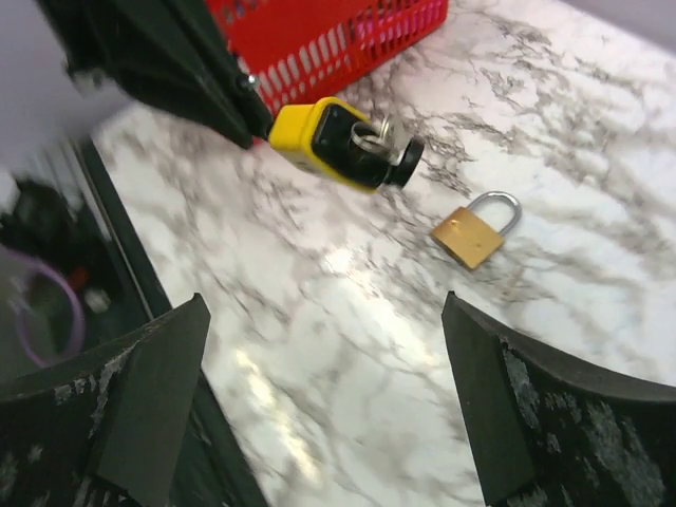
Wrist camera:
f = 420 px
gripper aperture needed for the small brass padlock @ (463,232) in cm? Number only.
6.1
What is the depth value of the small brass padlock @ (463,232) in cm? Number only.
46.4
